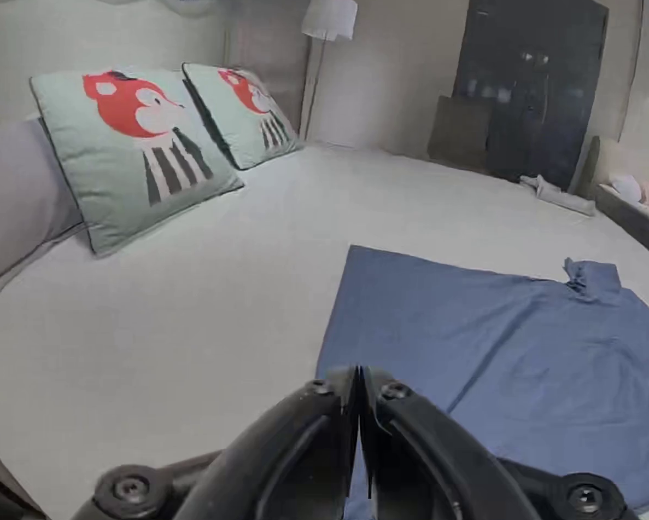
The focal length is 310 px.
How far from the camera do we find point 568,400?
0.264 metres

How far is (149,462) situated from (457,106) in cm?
218.0

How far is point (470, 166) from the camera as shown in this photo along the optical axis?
1.803 m

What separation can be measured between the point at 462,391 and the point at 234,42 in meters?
1.809

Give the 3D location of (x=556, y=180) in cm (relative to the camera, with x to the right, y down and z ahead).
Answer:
(230.6, -77.9, 245.2)

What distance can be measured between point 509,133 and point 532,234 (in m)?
2.352

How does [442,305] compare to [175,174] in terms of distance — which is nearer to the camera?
[442,305]

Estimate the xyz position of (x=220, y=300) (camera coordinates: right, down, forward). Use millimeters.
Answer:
(-137, 53, 394)

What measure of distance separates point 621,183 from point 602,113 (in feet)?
2.532

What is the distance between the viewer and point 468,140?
5.809 ft

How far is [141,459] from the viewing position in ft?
0.677

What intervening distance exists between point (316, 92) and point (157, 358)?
2.874m

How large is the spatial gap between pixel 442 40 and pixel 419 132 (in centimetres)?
89.8

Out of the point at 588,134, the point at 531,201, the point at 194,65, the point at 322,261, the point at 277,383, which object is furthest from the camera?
the point at 588,134

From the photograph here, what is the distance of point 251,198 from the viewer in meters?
0.700

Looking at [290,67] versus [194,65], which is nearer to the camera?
[194,65]

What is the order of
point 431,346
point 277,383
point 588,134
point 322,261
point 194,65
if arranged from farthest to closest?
1. point 588,134
2. point 194,65
3. point 322,261
4. point 431,346
5. point 277,383

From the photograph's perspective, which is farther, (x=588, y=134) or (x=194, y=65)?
(x=588, y=134)

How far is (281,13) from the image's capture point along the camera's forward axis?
1770 mm

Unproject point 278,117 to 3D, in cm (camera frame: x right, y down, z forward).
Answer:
(-18.1, -51.4, 105.6)

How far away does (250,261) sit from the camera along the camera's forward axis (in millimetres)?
478

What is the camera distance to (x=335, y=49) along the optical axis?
7.938ft

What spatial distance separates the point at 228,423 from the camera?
0.830 ft
